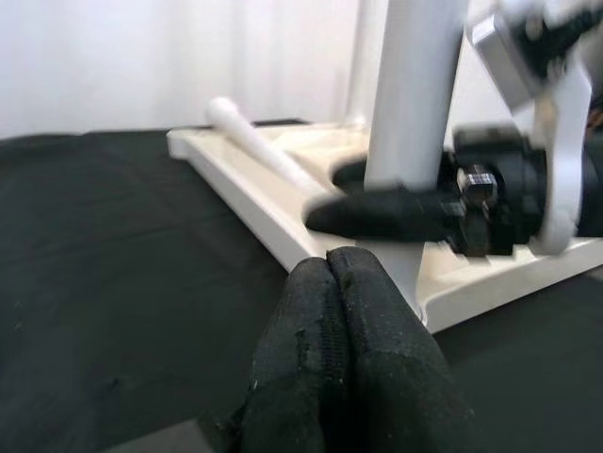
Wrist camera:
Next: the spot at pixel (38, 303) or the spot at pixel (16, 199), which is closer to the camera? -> the spot at pixel (38, 303)
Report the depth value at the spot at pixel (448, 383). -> 2.3 inches
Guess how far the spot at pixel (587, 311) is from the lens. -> 12.5 inches
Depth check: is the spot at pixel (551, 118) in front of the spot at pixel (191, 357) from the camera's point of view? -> yep
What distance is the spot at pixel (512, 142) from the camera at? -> 6.7 inches
